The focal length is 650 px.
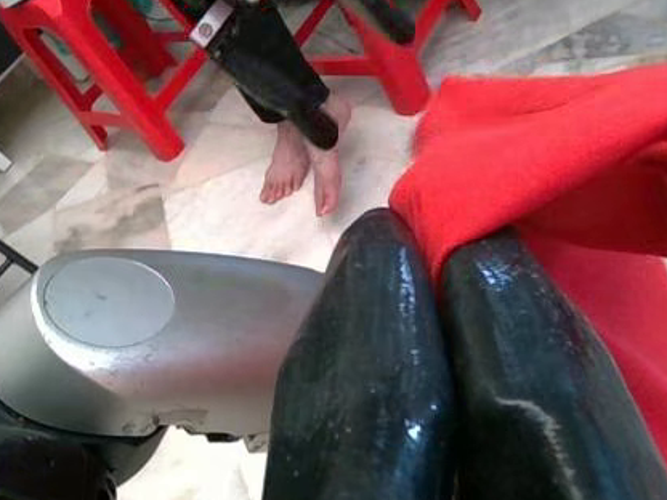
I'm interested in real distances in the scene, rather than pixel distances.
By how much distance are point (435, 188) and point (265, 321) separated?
242 millimetres

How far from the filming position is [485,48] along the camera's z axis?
1249 mm

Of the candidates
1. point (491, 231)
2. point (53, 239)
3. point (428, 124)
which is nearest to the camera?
point (491, 231)

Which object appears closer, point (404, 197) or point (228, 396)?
point (404, 197)

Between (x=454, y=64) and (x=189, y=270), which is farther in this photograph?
(x=454, y=64)

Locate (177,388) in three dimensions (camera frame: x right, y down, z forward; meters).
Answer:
(-0.069, 0.062, 0.291)

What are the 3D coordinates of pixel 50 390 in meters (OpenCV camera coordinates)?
(-0.119, 0.059, 0.277)

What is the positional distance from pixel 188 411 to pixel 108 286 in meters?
0.068

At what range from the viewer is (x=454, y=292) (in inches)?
2.55

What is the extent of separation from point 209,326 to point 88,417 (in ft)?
0.208

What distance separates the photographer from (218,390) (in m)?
0.300

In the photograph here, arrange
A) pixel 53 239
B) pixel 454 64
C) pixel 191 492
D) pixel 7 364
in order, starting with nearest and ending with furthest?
pixel 7 364 → pixel 191 492 → pixel 454 64 → pixel 53 239

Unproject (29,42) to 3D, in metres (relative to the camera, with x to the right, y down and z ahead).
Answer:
(-0.743, -0.509, 1.625)

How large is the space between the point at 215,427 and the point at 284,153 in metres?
0.988

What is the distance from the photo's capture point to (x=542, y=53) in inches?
46.11

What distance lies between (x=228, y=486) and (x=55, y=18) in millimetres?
1003

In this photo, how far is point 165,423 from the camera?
30.1 centimetres

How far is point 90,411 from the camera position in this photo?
0.282 metres

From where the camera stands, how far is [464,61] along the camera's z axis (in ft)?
4.122

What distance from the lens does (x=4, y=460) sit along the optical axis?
230 mm

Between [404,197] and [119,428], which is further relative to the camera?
[119,428]

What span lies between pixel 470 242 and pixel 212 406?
25.6cm

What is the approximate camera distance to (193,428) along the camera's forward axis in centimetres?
31.5
